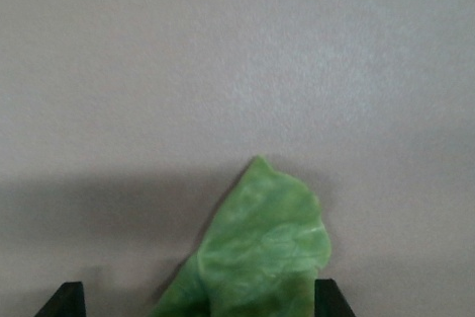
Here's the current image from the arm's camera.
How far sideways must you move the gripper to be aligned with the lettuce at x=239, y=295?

Right 1.6 centimeters.

